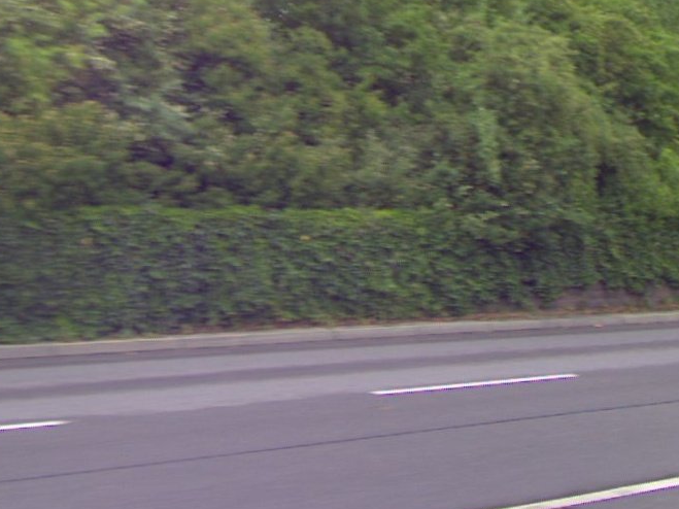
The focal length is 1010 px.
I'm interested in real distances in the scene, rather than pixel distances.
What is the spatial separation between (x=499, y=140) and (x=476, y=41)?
152 inches

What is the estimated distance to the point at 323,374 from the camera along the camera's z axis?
31.9ft

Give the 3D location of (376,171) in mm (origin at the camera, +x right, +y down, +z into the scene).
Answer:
(510, -1197, 15391)

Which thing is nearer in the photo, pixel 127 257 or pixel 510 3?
pixel 127 257

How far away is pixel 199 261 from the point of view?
12.8 m

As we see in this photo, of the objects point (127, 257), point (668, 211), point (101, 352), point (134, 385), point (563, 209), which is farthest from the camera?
point (668, 211)

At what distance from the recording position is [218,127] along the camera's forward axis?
13459 mm

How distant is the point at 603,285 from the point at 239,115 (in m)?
7.25

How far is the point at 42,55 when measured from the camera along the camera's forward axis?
1220cm

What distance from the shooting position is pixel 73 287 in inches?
450

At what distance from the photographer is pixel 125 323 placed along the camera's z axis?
11.6 m

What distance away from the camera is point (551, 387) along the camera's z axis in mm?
9460

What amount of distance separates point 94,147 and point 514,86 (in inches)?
271

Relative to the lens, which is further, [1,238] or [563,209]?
[563,209]

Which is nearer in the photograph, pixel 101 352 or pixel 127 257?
pixel 101 352

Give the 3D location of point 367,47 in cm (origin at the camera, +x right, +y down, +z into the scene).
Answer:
(40, -311, 1607)

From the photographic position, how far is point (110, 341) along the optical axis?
11148mm

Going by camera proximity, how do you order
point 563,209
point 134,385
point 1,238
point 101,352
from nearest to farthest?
1. point 134,385
2. point 101,352
3. point 1,238
4. point 563,209

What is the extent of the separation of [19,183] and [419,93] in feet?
24.4

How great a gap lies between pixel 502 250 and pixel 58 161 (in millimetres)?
7300

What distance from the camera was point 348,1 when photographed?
623 inches

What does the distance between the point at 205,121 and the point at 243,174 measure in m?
0.88

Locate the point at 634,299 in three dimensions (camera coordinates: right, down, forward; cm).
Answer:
(484, 70, 1791)
